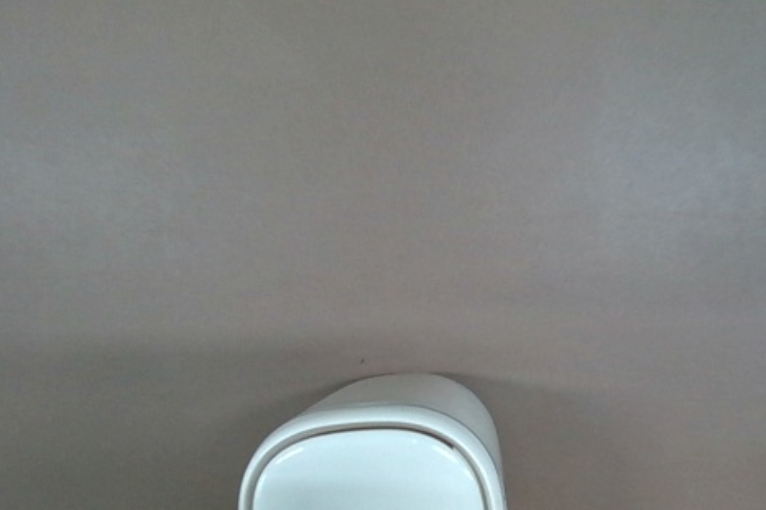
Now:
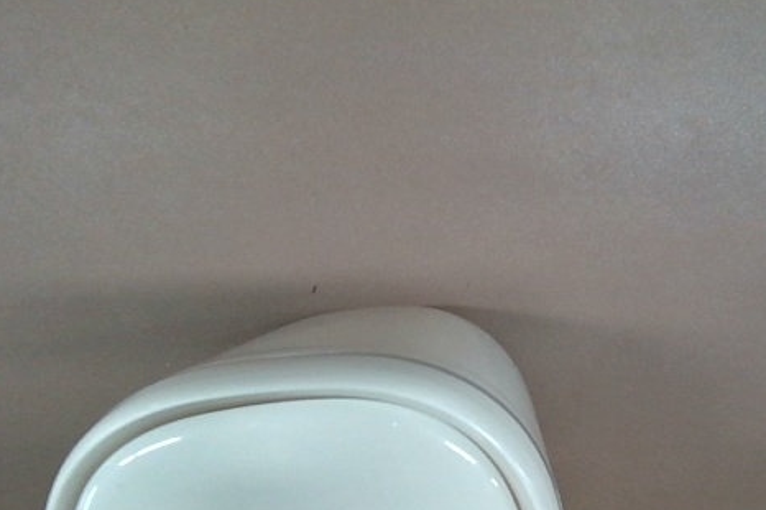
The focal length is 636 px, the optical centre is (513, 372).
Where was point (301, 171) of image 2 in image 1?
[361, 290]
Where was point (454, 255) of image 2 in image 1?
[455, 342]
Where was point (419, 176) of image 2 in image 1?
[434, 294]
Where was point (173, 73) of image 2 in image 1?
[287, 230]
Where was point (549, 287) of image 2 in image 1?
[515, 363]
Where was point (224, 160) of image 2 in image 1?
[314, 282]
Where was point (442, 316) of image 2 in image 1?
[446, 381]
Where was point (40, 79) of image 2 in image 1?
[207, 234]
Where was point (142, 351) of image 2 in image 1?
[252, 399]
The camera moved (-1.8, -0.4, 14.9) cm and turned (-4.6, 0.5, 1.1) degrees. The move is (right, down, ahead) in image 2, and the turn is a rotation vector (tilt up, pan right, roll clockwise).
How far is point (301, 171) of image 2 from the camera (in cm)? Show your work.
Same point in image 1: (361, 290)
Lens distortion: small
Corrected for the turn = (361, 290) rotated by (4.6, -0.5, -1.1) degrees = (351, 240)
Disparity in y = 240 - 171 = 69 px
Pixels from centre = 240 - 372 = -132 px
Depth = (focal length * move down - pixels from centre * move ahead) / disparity = (636 * (-0.4) - (-132) * 14.9) / 69 = (-254.4 - (-1966.8)) / 69 = 1712.4 / 69 = 24.8 cm
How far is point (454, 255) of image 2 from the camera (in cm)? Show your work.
Same point in image 1: (455, 342)
Lens distortion: small
Corrected for the turn = (455, 342) rotated by (4.6, -0.5, -1.1) degrees = (448, 292)
Disparity in y = 292 - 255 = 37 px
Pixels from centre = 292 - 372 = -80 px
Depth = (focal length * move down - pixels from centre * move ahead) / disparity = (636 * (-0.4) - (-80) * 14.9) / 37 = (-254.4 - (-1192)) / 37 = 937.6 / 37 = 25.3 cm
